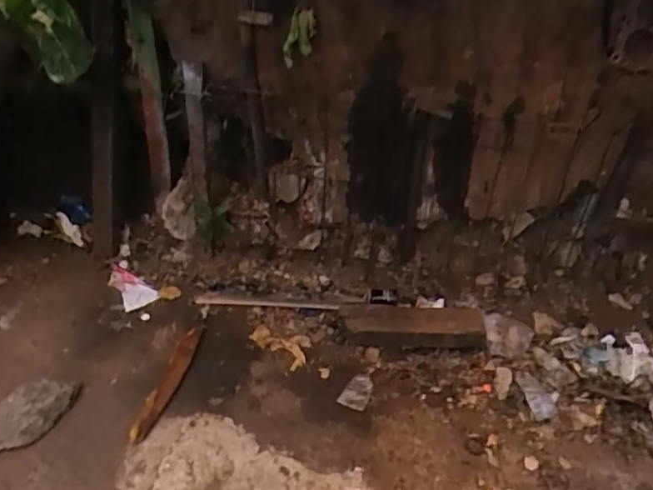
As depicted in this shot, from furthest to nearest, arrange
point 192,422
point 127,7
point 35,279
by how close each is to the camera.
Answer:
point 35,279
point 127,7
point 192,422

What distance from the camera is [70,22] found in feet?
5.320

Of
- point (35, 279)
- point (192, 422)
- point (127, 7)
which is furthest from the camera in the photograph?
point (35, 279)

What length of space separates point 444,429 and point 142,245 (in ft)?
3.976

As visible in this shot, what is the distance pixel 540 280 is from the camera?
73.73 inches

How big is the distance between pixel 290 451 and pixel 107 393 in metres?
0.549

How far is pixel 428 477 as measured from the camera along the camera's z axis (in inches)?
58.18

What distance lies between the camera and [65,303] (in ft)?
5.930

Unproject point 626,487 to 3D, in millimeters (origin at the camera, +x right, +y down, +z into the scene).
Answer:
(772, 625, 1459)

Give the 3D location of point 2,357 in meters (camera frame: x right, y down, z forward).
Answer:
(-0.956, 0.332, 1.637)

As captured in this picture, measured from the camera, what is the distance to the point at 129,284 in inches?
74.53

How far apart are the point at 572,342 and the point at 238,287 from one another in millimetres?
1073

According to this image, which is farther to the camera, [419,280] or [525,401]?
[419,280]

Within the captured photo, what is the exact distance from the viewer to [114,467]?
1.420 m

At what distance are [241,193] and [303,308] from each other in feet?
1.420

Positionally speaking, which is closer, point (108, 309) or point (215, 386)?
point (215, 386)

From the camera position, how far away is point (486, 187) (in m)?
1.729

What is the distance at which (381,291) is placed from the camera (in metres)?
1.817

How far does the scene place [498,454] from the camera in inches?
60.07

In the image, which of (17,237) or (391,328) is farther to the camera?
(17,237)

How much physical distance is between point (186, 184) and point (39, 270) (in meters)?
0.599

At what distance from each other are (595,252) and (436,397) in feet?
2.311

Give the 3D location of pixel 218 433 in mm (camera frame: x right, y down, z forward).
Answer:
(-292, 509, 1512)
